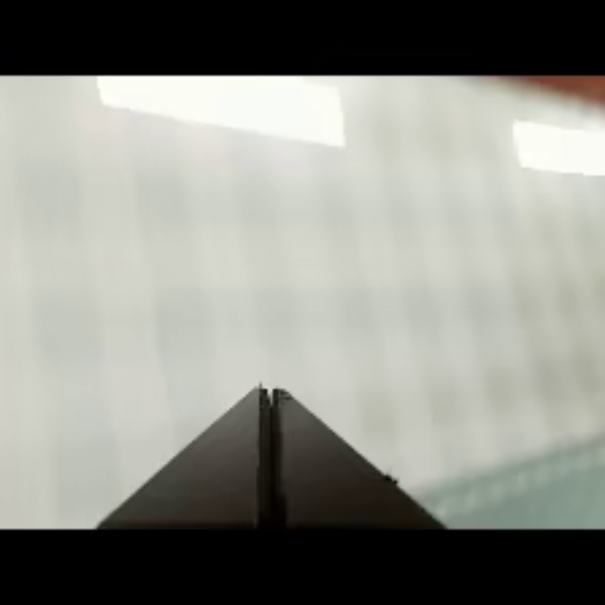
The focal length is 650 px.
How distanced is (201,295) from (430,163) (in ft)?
1.020

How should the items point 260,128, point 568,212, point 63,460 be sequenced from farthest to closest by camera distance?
point 568,212, point 260,128, point 63,460

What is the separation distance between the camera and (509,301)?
64.7cm

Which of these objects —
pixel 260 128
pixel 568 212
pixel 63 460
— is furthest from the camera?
pixel 568 212

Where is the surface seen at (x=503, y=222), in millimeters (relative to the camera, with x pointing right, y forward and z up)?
(233, 682, 95)

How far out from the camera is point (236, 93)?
0.523m

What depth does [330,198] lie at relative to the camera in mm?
551

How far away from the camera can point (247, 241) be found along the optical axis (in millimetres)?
489

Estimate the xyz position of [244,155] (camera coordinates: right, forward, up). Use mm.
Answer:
(-30, 511, 124)

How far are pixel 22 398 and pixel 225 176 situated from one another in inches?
8.74

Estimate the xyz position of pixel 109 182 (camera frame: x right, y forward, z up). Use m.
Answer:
(-0.116, 0.436, 0.088)

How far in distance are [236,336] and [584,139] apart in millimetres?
622

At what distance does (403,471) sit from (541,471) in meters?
0.170

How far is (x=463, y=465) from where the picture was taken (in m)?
0.546

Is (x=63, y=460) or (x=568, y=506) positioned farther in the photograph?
(x=568, y=506)

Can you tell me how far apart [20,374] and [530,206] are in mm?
571

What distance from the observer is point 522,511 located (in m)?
0.569

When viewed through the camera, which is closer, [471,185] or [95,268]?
[95,268]

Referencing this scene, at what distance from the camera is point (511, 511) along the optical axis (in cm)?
56.2

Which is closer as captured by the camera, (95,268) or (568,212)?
(95,268)

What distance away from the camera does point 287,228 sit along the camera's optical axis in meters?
0.514

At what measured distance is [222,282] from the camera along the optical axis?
0.466 metres

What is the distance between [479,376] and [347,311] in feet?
0.510
